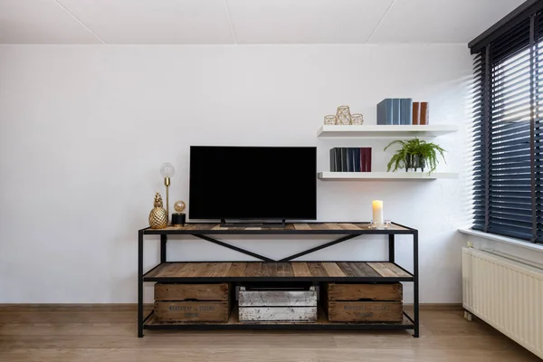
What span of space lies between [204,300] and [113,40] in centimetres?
212

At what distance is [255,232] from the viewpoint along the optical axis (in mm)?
2199

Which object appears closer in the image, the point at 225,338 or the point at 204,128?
the point at 225,338

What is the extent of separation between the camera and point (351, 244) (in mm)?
2652

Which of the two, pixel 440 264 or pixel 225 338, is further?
pixel 440 264

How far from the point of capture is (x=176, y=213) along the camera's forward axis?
8.09 feet

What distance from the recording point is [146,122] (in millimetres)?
2648

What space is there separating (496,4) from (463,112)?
2.65ft

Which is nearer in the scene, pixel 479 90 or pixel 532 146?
pixel 532 146

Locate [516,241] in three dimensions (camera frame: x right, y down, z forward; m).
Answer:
(1.54, 0.38, 2.06)

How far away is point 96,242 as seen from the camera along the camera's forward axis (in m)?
2.64

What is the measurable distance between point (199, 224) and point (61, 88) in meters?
1.59

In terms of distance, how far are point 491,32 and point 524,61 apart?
0.39 meters

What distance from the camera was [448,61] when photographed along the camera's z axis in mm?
2658

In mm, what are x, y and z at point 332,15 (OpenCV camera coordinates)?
(417, -1128, 2234)

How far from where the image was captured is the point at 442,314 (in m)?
2.55

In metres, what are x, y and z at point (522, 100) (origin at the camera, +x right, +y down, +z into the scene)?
(1.65, -0.53, 2.15)

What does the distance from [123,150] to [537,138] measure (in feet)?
9.51

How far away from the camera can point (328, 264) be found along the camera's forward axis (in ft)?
8.22

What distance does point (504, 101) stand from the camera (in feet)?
7.72

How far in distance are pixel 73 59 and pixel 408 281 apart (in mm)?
3052
